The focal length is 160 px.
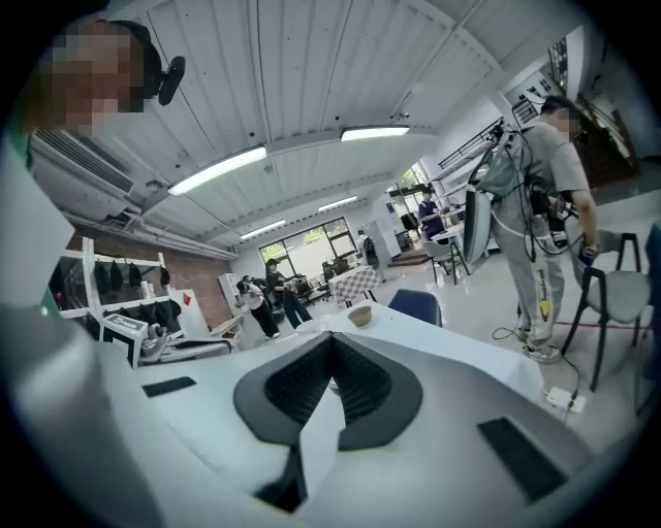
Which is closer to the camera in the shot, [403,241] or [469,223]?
[469,223]

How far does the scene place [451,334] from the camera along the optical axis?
1.078ft

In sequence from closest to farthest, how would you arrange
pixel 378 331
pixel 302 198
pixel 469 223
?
pixel 378 331 → pixel 469 223 → pixel 302 198

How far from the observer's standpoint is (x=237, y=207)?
299.5cm

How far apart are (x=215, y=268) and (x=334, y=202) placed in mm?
3909

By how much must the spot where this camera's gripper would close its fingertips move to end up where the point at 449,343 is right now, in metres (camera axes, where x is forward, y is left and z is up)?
(0.199, -0.294, -0.158)

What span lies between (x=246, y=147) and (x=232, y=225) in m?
2.360

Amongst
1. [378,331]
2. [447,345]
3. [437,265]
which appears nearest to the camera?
[447,345]

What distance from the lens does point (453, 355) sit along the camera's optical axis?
0.270 metres

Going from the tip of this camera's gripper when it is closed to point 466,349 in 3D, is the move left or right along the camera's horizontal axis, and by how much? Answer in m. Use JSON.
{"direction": "right", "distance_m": 0.308}

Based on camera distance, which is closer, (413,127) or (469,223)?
(469,223)

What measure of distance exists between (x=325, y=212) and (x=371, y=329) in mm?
4558

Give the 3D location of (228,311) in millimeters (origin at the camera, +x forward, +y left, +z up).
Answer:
(3663, 2855, -1449)

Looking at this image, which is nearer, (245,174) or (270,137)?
(270,137)

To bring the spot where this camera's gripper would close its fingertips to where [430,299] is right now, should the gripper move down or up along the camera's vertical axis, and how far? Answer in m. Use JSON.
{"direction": "down", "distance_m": 0.111}

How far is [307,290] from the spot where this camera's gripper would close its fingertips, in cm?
475.4

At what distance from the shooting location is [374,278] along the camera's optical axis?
254.7 cm

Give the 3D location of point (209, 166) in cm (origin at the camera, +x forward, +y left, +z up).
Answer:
(127.0, 134.2, 99.6)

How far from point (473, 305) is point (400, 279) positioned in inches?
85.07

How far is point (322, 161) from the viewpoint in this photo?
2.740 metres

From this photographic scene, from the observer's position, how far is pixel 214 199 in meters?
2.357

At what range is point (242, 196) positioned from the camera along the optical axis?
8.910 ft

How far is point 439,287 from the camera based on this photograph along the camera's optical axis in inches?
90.62

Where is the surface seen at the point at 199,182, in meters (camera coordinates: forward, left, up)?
(1.367, 1.547, 0.890)

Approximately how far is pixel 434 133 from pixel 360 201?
2.836 metres

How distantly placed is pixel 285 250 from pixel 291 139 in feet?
10.523

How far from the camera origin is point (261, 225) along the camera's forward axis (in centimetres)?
416.8
